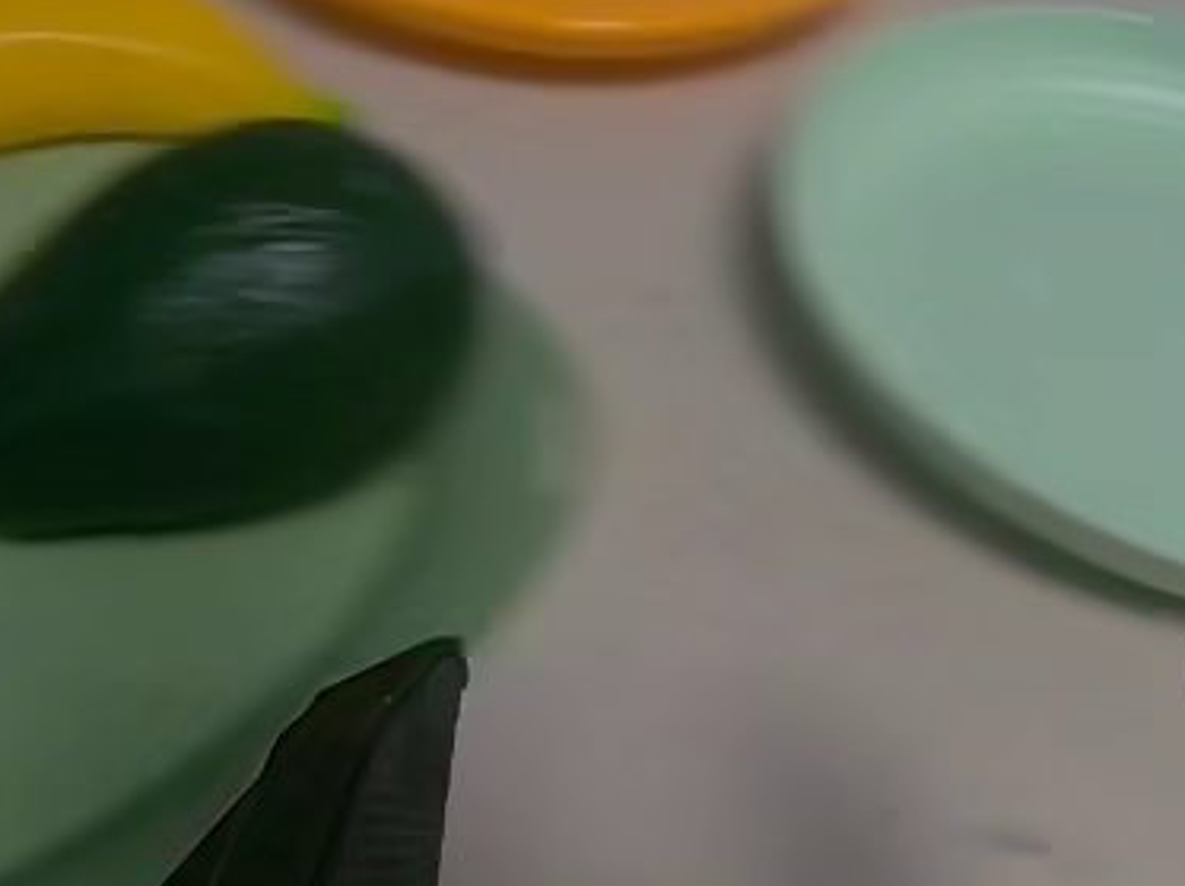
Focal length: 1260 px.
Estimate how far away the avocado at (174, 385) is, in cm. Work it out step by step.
Real size ≈ 9.2 cm
Edge pixels: (0, 535), (418, 177)
Apparent size = √((418 − 0)² + (535 − 177)²) = 550 px
Depth = focal length × real size / apparent size = 1260 × 9.2 / 550 = 21.1 cm
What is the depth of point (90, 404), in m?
0.194
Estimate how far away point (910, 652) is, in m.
0.225
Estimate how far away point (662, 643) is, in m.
0.217
